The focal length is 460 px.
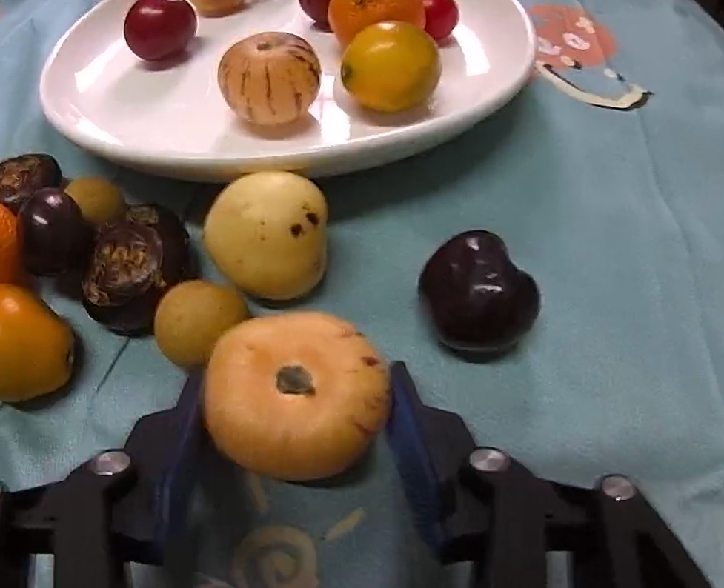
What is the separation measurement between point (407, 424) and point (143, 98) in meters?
0.20

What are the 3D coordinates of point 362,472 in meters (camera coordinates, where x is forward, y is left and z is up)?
(0.116, -0.001, -0.048)

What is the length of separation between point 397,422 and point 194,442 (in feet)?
0.15

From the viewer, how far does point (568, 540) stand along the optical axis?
7.0 centimetres

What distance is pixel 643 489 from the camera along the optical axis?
10.8 centimetres

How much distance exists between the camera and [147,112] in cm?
18.6

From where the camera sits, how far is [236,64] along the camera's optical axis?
15.2 cm

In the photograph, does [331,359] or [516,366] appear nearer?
[331,359]

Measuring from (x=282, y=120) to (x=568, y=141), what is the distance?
0.13 metres

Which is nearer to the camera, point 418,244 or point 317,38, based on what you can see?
point 418,244

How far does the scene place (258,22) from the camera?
0.23 metres

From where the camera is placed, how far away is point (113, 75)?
202mm

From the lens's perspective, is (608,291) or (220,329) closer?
(220,329)

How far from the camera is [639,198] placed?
6.60 inches

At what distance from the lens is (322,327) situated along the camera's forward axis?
0.364ft

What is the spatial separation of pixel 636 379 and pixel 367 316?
0.301 ft

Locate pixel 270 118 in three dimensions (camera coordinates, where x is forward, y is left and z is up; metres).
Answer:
(0.164, 0.035, 0.068)
